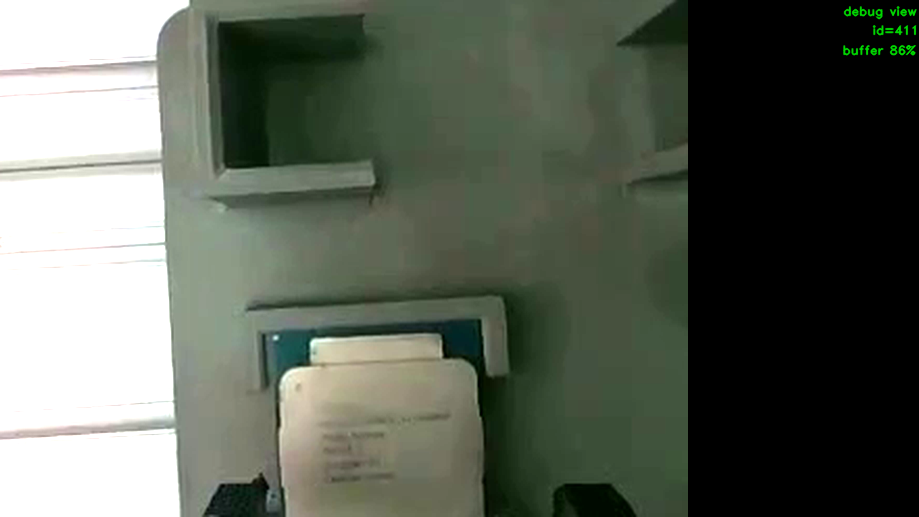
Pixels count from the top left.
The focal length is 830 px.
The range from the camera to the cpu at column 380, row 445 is 7 inches.
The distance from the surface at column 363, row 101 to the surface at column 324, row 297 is 2 inches.
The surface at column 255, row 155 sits 7 inches from the camera.
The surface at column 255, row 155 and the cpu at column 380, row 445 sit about 3 inches from each other.
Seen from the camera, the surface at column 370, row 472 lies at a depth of 7 inches.
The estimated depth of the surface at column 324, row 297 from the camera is 8 inches.
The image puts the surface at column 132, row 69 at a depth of 8 inches.
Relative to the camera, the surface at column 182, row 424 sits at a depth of 8 inches.
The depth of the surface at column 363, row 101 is 8 inches.
